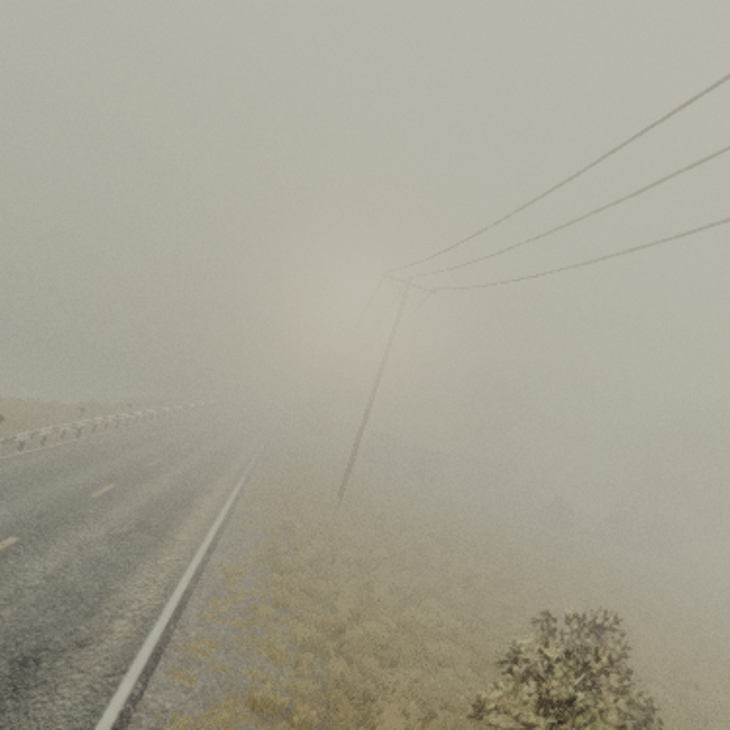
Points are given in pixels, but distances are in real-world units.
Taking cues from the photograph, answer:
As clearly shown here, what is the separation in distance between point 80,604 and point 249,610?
12.1 feet

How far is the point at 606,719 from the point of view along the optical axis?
24.1 feet

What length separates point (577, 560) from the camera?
34490 millimetres

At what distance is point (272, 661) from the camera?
39.4ft

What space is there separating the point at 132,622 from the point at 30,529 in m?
4.82

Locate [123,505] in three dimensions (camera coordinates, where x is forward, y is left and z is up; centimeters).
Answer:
(1930, 709, -434)

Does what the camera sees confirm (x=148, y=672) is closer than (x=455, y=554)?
Yes

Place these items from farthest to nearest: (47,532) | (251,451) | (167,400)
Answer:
(167,400), (251,451), (47,532)

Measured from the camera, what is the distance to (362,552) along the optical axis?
21.6 m

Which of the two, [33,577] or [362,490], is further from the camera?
[362,490]

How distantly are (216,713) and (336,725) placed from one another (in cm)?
191

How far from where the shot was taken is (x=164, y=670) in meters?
10.6

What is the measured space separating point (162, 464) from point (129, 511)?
8.97 metres

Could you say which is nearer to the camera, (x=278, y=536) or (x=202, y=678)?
(x=202, y=678)

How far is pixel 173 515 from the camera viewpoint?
65.4 ft

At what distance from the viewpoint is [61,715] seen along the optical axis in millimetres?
8416

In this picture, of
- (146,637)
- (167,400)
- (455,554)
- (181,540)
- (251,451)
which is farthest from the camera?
(167,400)

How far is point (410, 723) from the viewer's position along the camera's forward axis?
10.4m
